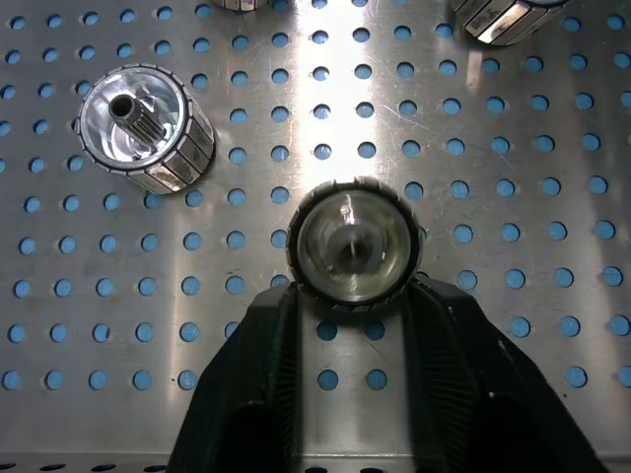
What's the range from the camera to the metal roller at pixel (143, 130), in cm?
around 11.1cm
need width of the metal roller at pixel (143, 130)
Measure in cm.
around 3.4cm
